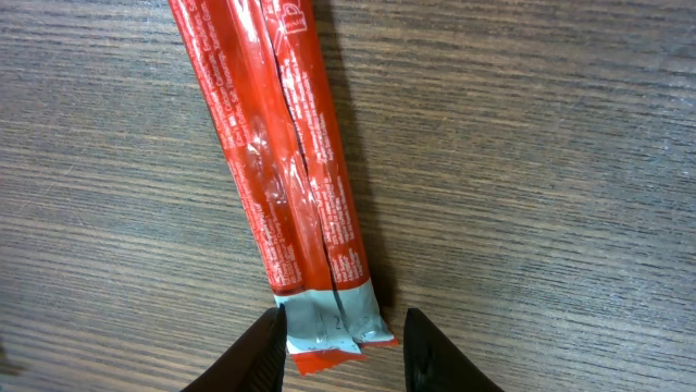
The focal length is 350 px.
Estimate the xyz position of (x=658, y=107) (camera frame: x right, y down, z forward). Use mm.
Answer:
(65, -18, 73)

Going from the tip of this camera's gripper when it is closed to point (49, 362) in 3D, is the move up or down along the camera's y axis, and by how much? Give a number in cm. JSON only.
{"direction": "down", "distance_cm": 3.3}

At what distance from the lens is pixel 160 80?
89 millimetres

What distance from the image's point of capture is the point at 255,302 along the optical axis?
112 millimetres

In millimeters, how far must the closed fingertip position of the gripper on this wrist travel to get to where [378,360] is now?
28

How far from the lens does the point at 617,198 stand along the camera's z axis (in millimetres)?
81

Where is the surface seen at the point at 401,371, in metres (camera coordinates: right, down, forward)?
(0.018, 0.057, 0.113)

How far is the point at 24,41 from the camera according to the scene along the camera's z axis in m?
0.091

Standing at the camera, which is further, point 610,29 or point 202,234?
point 202,234

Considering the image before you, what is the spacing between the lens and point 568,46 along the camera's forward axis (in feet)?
0.234

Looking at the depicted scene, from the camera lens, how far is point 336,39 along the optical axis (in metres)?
0.078

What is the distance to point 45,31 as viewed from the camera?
3.49 inches

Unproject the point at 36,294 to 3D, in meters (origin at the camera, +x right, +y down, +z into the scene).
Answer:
(-0.113, 0.036, 0.128)

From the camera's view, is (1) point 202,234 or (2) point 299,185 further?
(1) point 202,234

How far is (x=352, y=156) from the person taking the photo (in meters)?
0.088

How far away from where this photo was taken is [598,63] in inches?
2.82

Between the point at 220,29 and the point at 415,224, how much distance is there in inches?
2.55

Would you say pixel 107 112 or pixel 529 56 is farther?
pixel 107 112

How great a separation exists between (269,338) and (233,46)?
0.063 meters

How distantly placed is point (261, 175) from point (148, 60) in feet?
0.134

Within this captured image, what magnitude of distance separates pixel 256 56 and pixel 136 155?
0.049 metres

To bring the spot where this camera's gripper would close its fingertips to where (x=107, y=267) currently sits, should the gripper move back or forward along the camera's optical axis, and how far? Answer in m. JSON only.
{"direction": "forward", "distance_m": 0.022}

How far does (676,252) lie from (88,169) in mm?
157

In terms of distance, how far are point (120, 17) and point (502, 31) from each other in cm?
8.8

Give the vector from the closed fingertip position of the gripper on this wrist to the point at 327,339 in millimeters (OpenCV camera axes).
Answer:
(-4, 5, 3)
